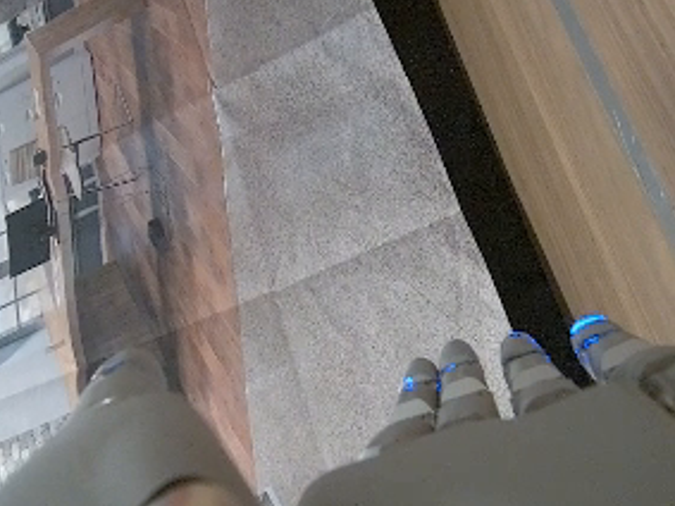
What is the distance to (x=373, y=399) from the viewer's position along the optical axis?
18.77 inches

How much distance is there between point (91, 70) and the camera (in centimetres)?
65.1

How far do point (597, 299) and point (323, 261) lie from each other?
0.795 feet

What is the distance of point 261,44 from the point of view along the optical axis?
0.604 meters

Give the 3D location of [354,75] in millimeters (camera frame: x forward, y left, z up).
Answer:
(567, -17, 170)

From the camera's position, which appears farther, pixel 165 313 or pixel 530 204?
pixel 165 313

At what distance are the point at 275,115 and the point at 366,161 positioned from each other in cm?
11.4

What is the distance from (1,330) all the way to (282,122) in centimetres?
38.4

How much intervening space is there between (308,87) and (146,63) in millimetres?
209

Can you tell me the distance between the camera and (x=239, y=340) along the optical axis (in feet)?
1.705

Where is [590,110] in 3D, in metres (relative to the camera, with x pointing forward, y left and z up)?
(0.317, -0.146, 0.075)

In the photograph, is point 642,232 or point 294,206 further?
point 294,206

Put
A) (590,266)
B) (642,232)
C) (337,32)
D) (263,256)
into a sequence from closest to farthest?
(642,232), (590,266), (263,256), (337,32)

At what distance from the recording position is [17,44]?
0.691 metres

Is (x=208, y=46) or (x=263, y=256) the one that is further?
(x=208, y=46)

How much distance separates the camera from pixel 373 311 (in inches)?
19.62

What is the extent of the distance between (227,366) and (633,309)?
35.1cm

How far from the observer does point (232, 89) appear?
0.597 metres

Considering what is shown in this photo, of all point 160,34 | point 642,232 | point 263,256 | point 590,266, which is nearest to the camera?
point 642,232

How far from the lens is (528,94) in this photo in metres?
0.413

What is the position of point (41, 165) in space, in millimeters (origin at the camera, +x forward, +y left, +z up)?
(630, 356, 95)

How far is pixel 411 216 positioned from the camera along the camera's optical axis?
1.690 ft

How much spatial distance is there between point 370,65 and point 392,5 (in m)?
0.109
